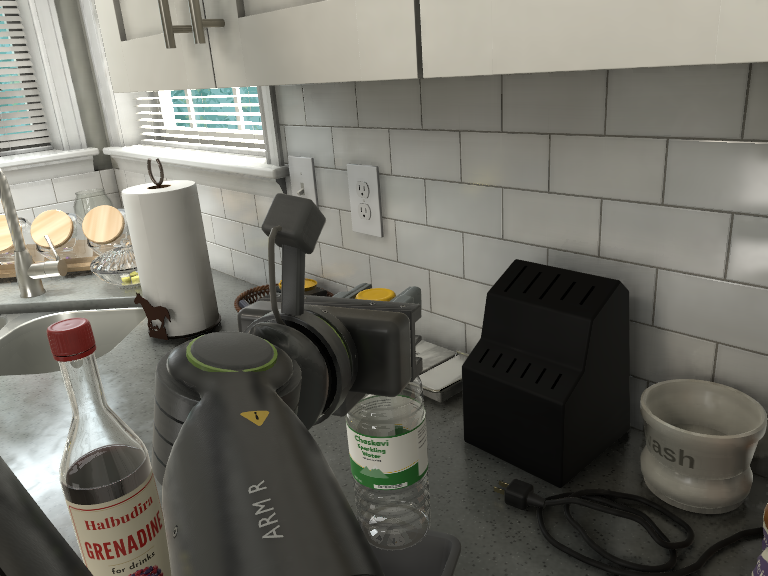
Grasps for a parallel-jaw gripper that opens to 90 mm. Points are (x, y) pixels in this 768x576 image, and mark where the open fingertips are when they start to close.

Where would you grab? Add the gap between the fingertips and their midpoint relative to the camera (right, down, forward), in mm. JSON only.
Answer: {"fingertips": [[340, 465], [437, 459]], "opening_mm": 77, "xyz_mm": [4, 139, 496]}

